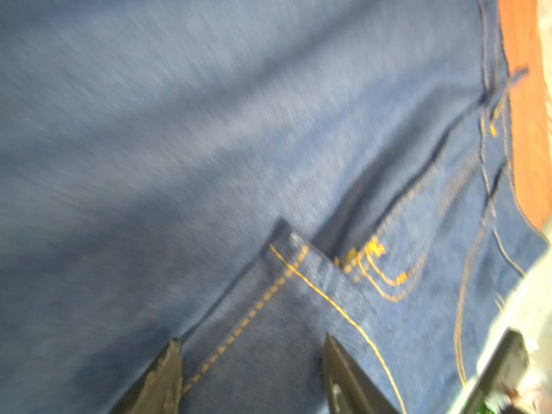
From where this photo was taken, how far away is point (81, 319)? ~7.5 centimetres.
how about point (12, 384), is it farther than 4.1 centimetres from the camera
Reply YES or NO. YES.
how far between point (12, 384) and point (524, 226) ~42.6 centimetres.
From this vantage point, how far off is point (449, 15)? ~17.5 centimetres.
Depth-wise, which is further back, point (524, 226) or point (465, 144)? Point (524, 226).
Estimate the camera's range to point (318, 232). ~12.5 centimetres.
